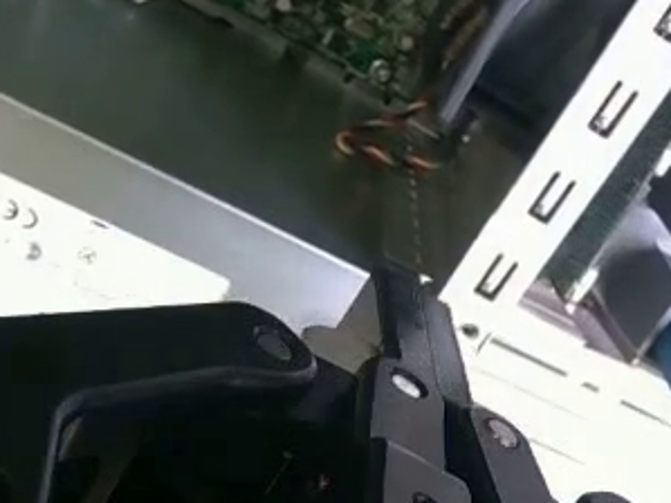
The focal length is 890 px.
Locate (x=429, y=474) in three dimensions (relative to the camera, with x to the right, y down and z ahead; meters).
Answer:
(0.010, 0.025, 0.095)

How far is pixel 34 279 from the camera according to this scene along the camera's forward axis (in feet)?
0.739

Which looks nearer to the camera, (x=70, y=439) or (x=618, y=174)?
(x=70, y=439)

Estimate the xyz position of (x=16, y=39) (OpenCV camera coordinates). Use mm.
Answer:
(-81, -54, 236)

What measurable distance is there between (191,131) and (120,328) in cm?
14.8

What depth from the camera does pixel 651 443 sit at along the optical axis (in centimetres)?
42.6

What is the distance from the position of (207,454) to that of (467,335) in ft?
0.371

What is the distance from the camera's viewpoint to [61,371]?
0.289 feet

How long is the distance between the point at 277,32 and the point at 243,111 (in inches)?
3.05

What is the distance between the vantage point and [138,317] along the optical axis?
0.337 ft

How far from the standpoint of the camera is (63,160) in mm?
212

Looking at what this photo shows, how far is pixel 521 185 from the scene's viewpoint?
0.629ft

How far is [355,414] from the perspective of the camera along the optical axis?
0.358ft

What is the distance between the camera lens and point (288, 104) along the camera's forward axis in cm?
30.2

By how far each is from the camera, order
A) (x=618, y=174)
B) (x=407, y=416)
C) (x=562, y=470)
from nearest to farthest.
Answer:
(x=407, y=416), (x=618, y=174), (x=562, y=470)

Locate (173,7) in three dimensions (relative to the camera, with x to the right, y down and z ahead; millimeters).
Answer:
(-56, -85, 324)

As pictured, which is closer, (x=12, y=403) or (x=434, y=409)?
(x=12, y=403)

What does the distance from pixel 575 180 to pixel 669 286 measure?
18.2 cm

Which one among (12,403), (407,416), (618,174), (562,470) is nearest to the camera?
(12,403)

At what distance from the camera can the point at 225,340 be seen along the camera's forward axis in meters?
0.106

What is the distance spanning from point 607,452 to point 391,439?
359mm

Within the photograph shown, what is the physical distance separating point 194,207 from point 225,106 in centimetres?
6.3

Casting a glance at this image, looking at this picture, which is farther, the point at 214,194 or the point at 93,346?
the point at 214,194
